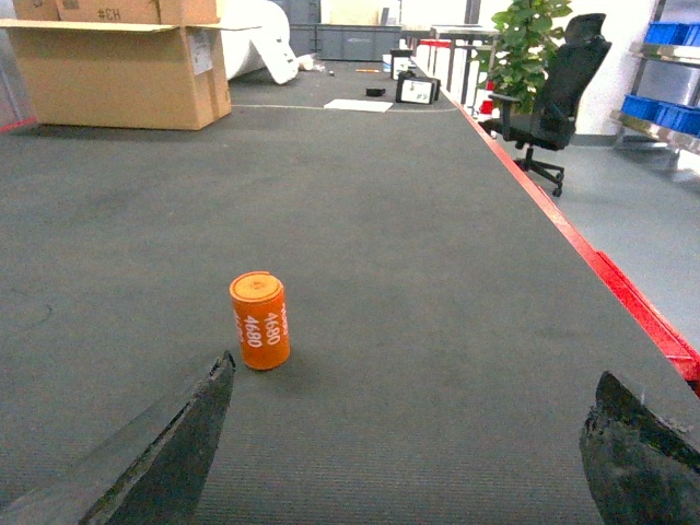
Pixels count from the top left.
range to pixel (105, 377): 39cm
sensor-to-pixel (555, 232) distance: 69cm
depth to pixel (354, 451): 34cm
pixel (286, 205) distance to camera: 75cm
